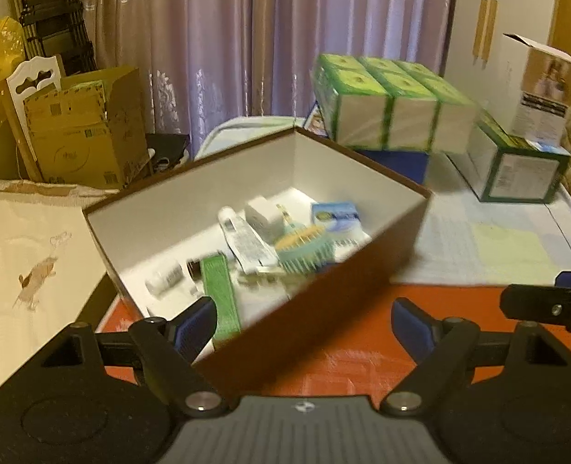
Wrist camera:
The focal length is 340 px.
Q: Guess how far the spot at (179, 225) is from the lens. Measure in metres.
A: 0.464 meters
Q: From where the camera is, is the spot at (187, 46) the more distant one compared to the spot at (495, 285)?
A: yes
Q: Work out how far the spot at (543, 112) is from the camera's viewpoint. Measure in metres.
A: 0.476 meters
